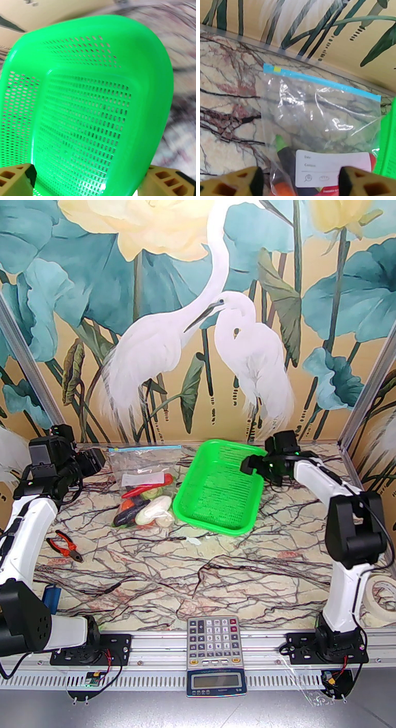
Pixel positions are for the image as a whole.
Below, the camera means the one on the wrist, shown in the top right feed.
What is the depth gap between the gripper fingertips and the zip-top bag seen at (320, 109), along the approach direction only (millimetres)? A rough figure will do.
298
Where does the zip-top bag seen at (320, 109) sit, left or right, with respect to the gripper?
right
